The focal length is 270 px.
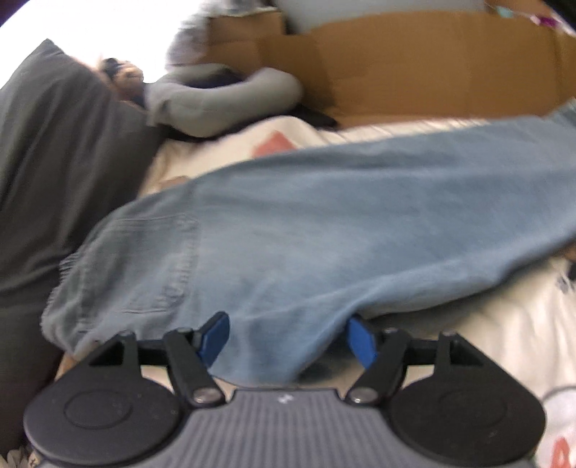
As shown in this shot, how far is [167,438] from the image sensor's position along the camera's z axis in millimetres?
38

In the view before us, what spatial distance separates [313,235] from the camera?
0.764 feet

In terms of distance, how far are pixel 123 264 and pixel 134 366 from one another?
0.751ft

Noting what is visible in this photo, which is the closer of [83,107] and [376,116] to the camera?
[83,107]

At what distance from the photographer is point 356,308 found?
141mm

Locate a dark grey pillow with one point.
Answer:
(54, 162)

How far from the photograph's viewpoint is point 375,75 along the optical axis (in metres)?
0.429

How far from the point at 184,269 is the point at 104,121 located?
11.34 inches

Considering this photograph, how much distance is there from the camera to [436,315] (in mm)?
167

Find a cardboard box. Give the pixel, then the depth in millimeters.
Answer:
(432,64), 359 millimeters

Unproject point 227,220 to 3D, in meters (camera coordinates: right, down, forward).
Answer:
(-0.065, -0.022, 0.267)

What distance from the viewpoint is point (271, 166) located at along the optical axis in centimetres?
28.7

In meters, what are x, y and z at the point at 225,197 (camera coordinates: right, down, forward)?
(-0.072, -0.048, 0.284)

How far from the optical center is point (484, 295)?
0.581 feet

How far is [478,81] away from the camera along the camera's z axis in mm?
336

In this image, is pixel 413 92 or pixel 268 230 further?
pixel 413 92

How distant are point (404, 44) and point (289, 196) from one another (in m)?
0.387

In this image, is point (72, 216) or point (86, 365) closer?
point (86, 365)

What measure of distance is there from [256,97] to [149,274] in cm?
29.2
